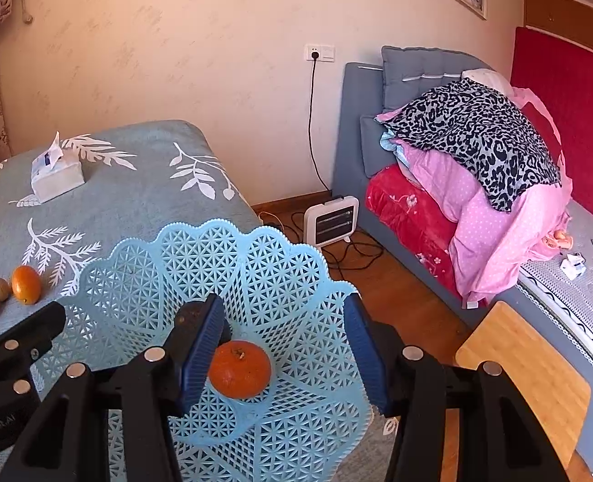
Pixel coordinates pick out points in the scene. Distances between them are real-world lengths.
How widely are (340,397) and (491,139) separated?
1.120 metres

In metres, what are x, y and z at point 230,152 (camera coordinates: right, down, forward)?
(-0.323, -0.435, 1.313)

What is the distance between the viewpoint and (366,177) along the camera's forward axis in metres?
1.448

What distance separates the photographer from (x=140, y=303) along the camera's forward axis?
0.661 ft

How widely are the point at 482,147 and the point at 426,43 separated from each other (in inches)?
45.73

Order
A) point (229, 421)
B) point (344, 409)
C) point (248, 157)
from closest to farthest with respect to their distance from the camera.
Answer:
point (344, 409) < point (229, 421) < point (248, 157)

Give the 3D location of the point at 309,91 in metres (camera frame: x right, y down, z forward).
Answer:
(0.073, -0.773, 1.309)

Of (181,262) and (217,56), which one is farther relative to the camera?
(217,56)

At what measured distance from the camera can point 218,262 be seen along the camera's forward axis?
0.740 feet

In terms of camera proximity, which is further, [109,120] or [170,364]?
[109,120]

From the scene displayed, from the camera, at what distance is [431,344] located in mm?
1018

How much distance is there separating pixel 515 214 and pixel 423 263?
49.7 centimetres

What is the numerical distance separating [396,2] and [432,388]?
1936 millimetres

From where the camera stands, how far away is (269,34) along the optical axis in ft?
3.410

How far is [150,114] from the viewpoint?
100.9cm

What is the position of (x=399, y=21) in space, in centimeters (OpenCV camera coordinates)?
(66.5, -133.8, 125.2)

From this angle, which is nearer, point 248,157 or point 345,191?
point 248,157

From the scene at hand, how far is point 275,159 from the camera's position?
146.4 cm

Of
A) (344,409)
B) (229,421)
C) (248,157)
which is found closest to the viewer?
(344,409)

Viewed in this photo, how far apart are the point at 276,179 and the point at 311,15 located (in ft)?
3.047

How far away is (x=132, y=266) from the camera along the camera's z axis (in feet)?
0.663

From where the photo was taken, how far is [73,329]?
0.152m

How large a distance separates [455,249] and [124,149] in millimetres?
1128
